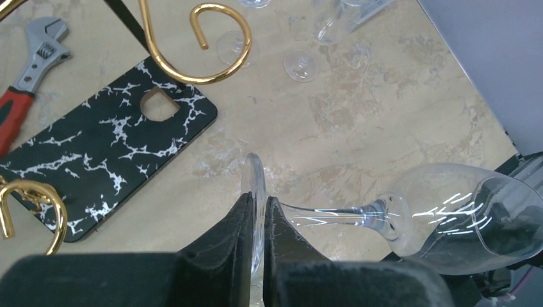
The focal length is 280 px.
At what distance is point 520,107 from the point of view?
0.596 m

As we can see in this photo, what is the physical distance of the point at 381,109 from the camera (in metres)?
0.525

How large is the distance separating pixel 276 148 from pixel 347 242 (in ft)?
0.620

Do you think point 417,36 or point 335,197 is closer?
point 335,197

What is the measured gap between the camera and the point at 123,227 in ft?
1.204

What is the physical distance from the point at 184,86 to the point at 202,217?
198 millimetres

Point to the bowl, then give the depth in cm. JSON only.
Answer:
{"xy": [461, 218], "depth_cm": 16.5}

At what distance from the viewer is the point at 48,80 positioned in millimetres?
390

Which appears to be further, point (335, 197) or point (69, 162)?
point (335, 197)

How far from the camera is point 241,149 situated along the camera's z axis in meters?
0.435

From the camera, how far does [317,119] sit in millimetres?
483

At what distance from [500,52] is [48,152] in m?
0.839

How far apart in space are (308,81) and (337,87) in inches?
2.20

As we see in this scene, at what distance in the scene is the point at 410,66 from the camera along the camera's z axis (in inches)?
22.54

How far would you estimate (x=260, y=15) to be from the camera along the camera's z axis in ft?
1.678

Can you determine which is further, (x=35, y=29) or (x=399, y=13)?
(x=399, y=13)

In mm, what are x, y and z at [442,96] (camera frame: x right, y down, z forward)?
(350, -124, 573)

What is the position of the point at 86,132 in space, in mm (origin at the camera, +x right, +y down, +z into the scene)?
(-256, -32, 367)

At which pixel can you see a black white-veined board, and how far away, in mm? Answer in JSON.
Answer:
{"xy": [96, 153], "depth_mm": 363}
